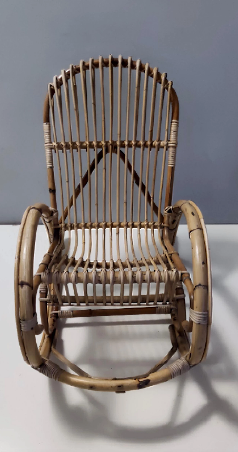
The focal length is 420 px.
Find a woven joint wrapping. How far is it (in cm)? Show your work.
Pixel: (46, 143)
Endpoints: (46, 122), (49, 167)
Apparent size = √((49 − 46)² + (167 − 122)²) = 45 px
Physical size ≈ 11.9 cm
Depth = focal length × physical size / apparent size = 420 × 11.9 / 45 = 111.1 cm
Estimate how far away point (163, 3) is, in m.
1.194
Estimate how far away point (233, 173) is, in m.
1.501
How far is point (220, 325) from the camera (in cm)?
117.5
